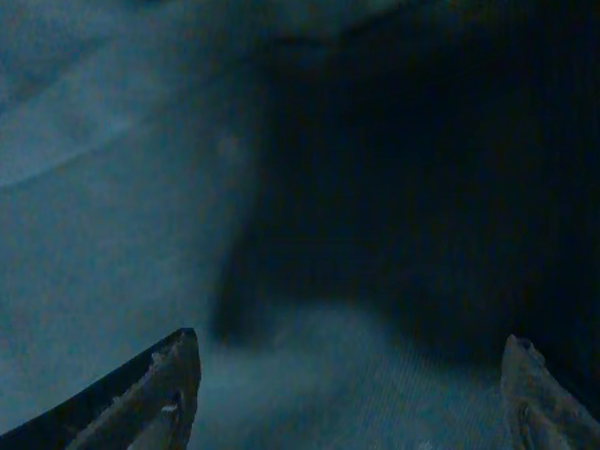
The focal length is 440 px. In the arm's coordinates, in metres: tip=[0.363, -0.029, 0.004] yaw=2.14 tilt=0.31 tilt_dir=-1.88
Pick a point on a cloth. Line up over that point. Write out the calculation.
Cloth: at (387, 188)
Spot straight below the gripper: (363, 334)
Offset right in the image ≈ 0.005 m
Offset up in the image ≈ 0.038 m
Image right, in the arm's axes = (cos(yaw), sin(yaw)) = (cos(2.14), sin(2.14)) = (-0.539, 0.842)
Image up, in the arm's axes = (-sin(yaw), cos(yaw)) = (-0.842, -0.539)
Move = offset right × image right + offset up × image up = 0.005 × (-0.539, 0.842) + 0.038 × (-0.842, -0.539) = (-0.035, -0.016) m
New position = tip + move = (0.363, -0.029) + (-0.035, -0.016) = (0.328, -0.045) m
Distance to move = √((-0.035)² + (-0.016)²) = 0.038 m
Lined up before moving (within 0.02 m)? 0.038 ≥ 0.02, so no
